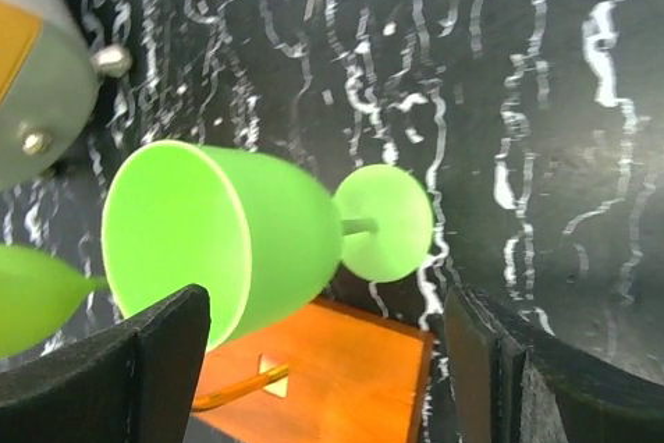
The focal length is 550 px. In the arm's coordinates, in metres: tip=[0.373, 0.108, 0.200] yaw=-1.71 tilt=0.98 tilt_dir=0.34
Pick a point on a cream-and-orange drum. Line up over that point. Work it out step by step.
Cream-and-orange drum: at (3, 70)
Spot straight below the gripper: (519, 251)
Offset right in the image ≈ -0.325 m
Offset up in the image ≈ 0.117 m
Image right, in the arm's axes = (cos(yaw), sin(yaw)) = (cos(-1.71), sin(-1.71)) = (-0.139, -0.990)
Image up, in the arm's axes = (-sin(yaw), cos(yaw)) = (0.990, -0.139)
Move = offset right × image right + offset up × image up = -0.325 × (-0.139, -0.990) + 0.117 × (0.990, -0.139) = (0.161, 0.305) m
New position = tip + move = (0.373, 0.108) + (0.161, 0.305) = (0.534, 0.413) m
Length of the move = √(0.161² + 0.305²) = 0.345 m
Lined up to begin with (within 0.02 m)? 0.345 ≥ 0.02, so no
